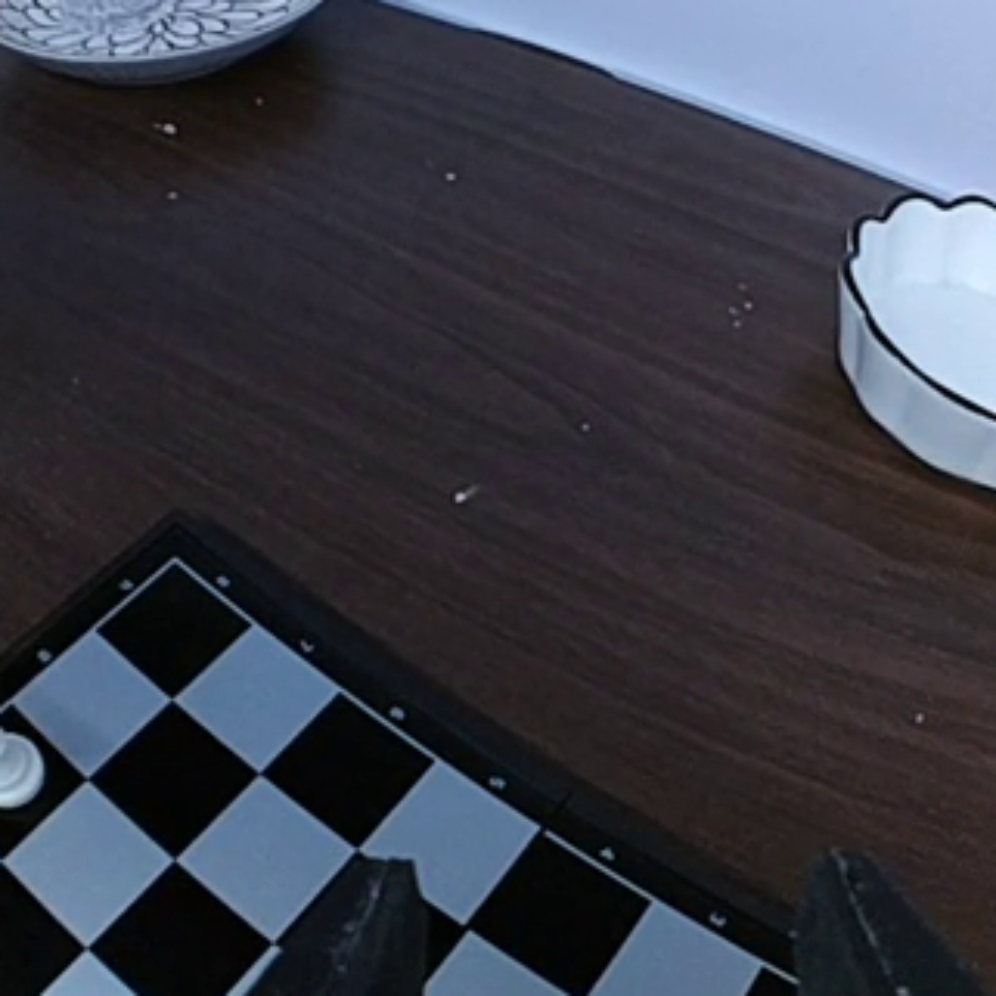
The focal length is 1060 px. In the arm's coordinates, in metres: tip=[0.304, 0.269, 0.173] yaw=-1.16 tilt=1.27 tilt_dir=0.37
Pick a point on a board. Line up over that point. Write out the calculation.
Board: pixel (231, 740)
Spot straight below the gripper: below the picture
Error right in the picture ≈ -0.078 m
Error up in the picture ≈ 0.084 m
Picture right, in the arm's axes = (cos(yaw), sin(yaw)) = (cos(-1.16), sin(-1.16)) = (0.399, -0.917)
Picture up, in the arm's axes = (-sin(yaw), cos(yaw)) = (0.917, 0.399)
Move = error right · picture right + error up · picture up = -0.078 · (0.399, -0.917) + 0.084 · (0.917, 0.399) = (0.046, 0.105) m
New position = tip + move = (0.304, 0.269) + (0.046, 0.105) = (0.350, 0.374) m
Length of the move = √(0.046² + 0.105²) = 0.115 m
Lined up before the move (within 0.02 m)? 0.115 ≥ 0.02, so no
